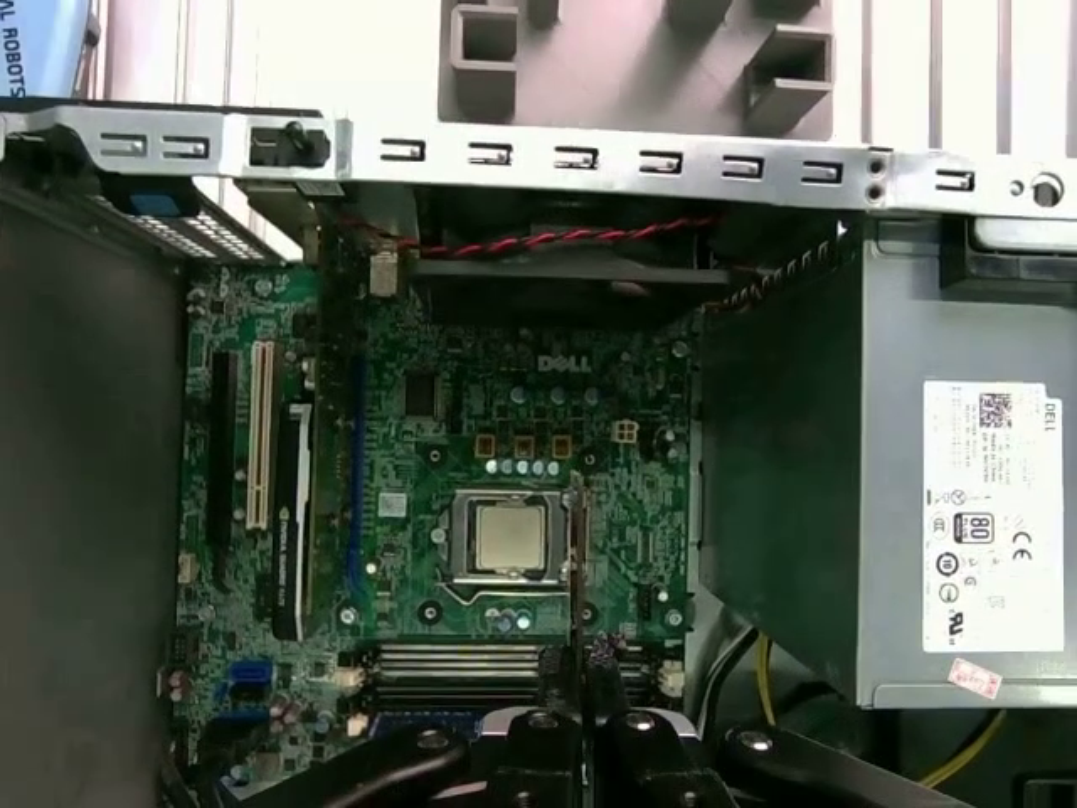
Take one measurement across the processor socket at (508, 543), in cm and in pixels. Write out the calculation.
Physical size ≈ 4.5 cm
Endpoints: (508, 490), (508, 584)
Apparent size = 584 − 490 = 94 px
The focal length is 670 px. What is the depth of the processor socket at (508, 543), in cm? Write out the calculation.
Depth = focal length × physical size / apparent size = 670 × 4.5 / 94 = 32.1 cm
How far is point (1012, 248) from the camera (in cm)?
18.1
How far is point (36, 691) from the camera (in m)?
0.224
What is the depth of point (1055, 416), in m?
0.193
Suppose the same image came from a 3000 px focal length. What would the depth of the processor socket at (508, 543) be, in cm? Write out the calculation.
Depth = focal length × physical size / apparent size = 3000 × 4.5 / 94 = 143.6 cm
